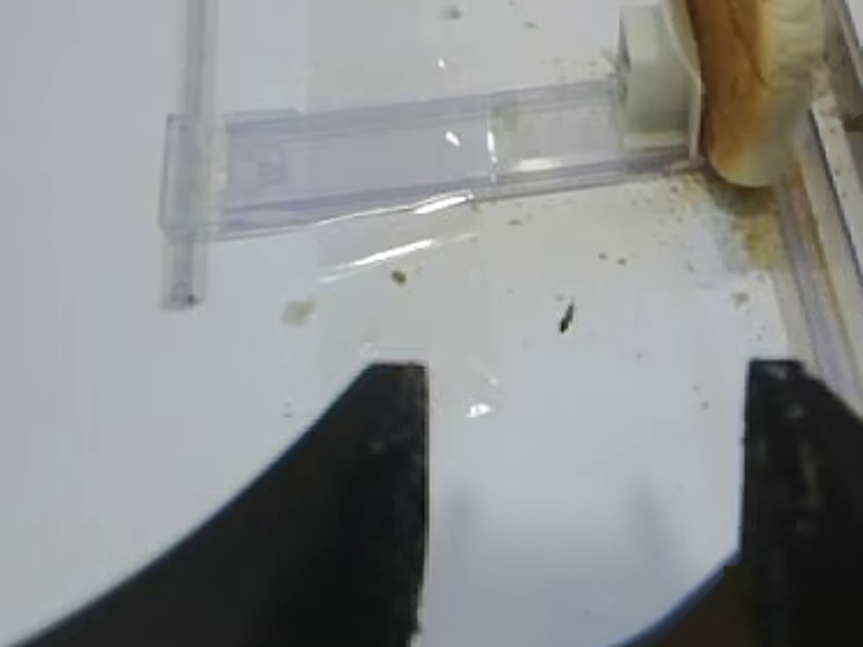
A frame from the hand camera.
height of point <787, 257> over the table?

It's 0.0 inches up.

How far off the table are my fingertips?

The drop is 6.3 inches.

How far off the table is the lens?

The camera is at 10.9 inches.

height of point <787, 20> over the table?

It's 3.1 inches up.

